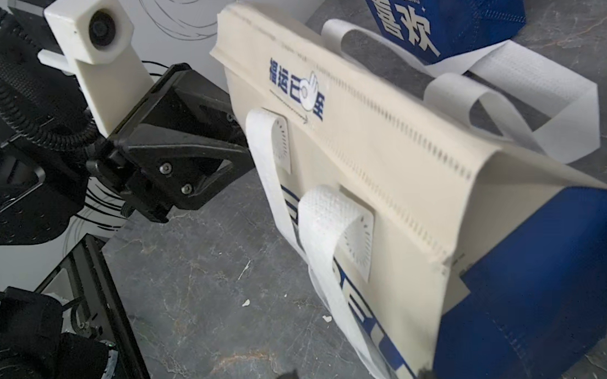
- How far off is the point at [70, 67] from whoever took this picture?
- Depth: 22.8 cm.
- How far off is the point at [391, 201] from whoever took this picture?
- Depth: 11.2 cm.
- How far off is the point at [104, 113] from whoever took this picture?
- Depth: 24.8 cm.
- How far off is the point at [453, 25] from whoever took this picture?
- Depth: 39.5 cm.
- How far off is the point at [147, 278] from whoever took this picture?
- Depth: 59.6 cm.
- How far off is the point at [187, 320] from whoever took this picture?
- Depth: 50.0 cm.
